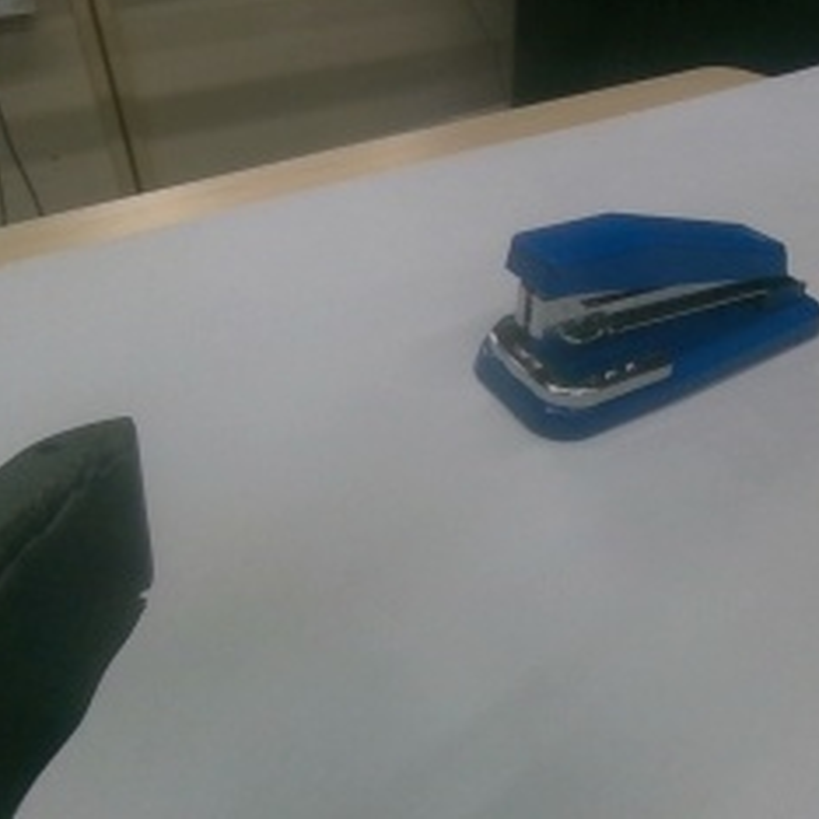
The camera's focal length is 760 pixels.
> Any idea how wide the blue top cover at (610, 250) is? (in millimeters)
Around 23 mm.
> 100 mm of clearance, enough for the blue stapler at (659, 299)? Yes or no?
Yes.
